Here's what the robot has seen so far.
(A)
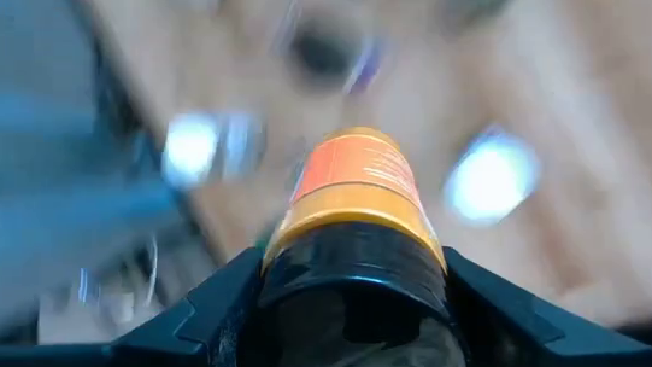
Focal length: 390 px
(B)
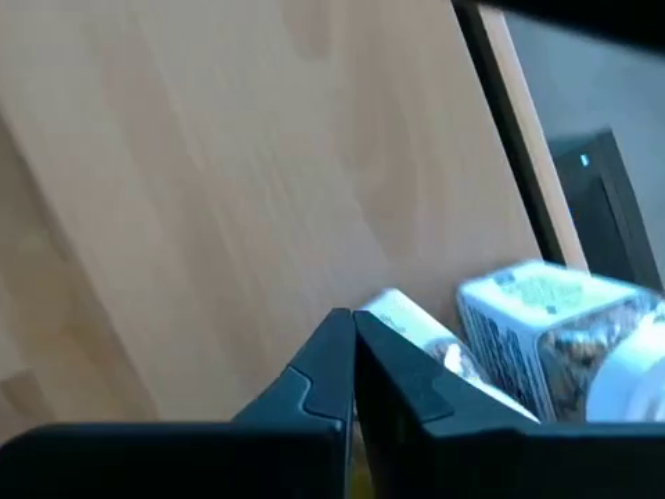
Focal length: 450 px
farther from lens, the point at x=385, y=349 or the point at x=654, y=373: the point at x=654, y=373
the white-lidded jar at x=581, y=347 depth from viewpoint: 12.8 cm
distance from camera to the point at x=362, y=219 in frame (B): 20.3 cm
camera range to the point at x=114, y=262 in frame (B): 19.3 cm
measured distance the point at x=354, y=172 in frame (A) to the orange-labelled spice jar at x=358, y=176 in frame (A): 0.4 cm
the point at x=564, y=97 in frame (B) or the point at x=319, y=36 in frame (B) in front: the point at x=319, y=36 in frame (B)
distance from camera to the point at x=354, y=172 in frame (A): 10.9 cm
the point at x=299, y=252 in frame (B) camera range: 20.2 cm
